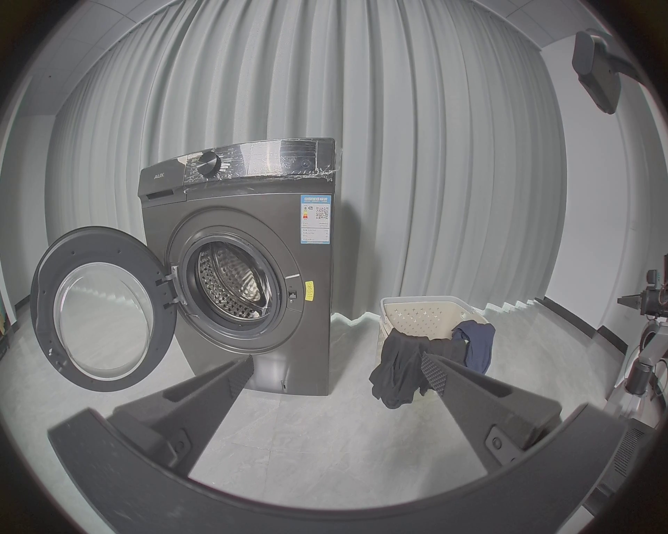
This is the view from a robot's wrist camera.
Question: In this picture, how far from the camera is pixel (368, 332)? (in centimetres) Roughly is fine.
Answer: 102 cm

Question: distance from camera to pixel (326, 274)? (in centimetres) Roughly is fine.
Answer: 44 cm

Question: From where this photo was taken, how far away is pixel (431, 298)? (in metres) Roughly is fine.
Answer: 0.71 m

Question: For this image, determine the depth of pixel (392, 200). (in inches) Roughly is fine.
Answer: 36 in

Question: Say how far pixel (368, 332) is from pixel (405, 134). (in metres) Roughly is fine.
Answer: 1.12 m

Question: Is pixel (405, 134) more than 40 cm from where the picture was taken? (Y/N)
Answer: Y

